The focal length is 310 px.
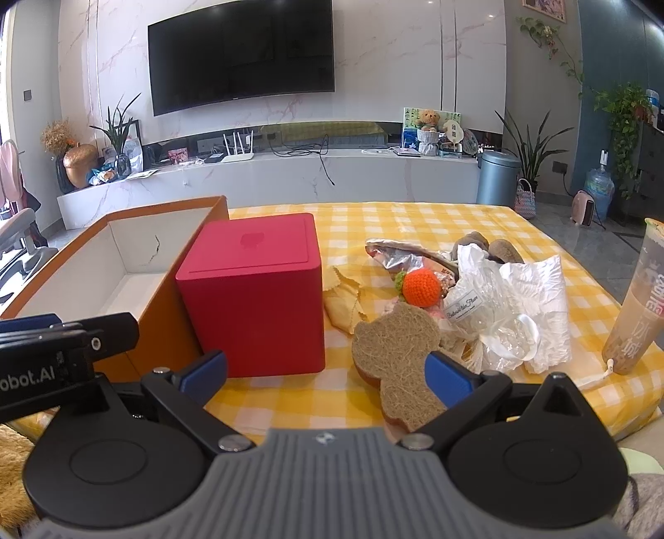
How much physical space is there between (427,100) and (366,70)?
42.5 cm

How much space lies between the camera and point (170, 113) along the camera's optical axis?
1.68 metres

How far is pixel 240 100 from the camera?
1.67 m

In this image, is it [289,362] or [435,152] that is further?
[435,152]

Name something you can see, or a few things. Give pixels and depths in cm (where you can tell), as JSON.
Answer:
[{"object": "tall plastic drink cup", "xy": [635, 307]}, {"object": "orange crochet fruit", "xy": [421, 286], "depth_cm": 31.3}, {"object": "yellow cloth", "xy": [345, 299], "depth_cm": 37.4}, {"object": "bear-shaped loofah sponge", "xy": [394, 357], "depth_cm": 24.6}, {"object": "red lidded box", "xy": [257, 290], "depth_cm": 23.2}]

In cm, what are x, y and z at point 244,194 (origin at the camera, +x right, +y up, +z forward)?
(-50.4, 52.0, 177.6)

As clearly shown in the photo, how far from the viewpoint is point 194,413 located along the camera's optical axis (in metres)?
0.07

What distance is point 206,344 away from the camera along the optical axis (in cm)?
25.8

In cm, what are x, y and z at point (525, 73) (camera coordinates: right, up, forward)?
(136.9, 144.5, 147.7)

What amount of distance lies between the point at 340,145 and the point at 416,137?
48.1 cm

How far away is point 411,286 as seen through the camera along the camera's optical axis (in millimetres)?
316

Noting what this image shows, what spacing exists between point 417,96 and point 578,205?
1360 millimetres

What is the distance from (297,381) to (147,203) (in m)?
2.01

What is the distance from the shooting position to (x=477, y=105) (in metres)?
1.64

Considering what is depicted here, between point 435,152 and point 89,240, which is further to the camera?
point 435,152

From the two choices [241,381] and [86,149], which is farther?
[86,149]

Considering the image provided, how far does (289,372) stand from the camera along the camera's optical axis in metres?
0.29

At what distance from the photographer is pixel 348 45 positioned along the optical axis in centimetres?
147.6
